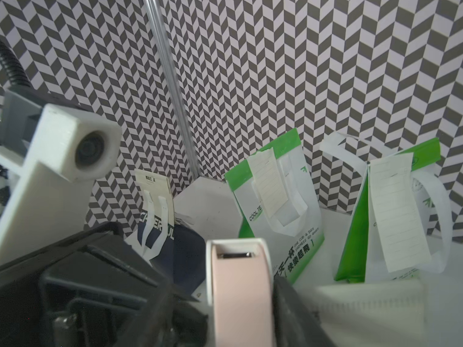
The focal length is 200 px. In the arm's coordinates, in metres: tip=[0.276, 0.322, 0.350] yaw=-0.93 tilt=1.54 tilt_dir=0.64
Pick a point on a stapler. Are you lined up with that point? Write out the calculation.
Stapler: at (241, 282)
Spot straight below the gripper: (213, 289)
Error right in the image: about 0.014 m
Error up in the image: about -0.008 m (measured in the arm's xy plane; from this camera angle, the point appears above the landing spot)
Image right, in the arm's axes = (cos(yaw), sin(yaw)) = (cos(-0.93), sin(-0.93)) = (0.598, -0.802)
Image up, in the arm's axes = (-sin(yaw), cos(yaw)) = (0.802, 0.598)
Move = error right * image right + error up * image up = 0.014 * (0.598, -0.802) + (-0.008) * (0.802, 0.598) = (0.002, -0.016) m
Goal = tip + move = (0.276, 0.322) + (0.002, -0.016) = (0.278, 0.306) m
Distance to move = sqrt(0.002^2 + (-0.016)^2) = 0.016 m
Lined up (within 0.02 m)? 0.016 < 0.02, so yes
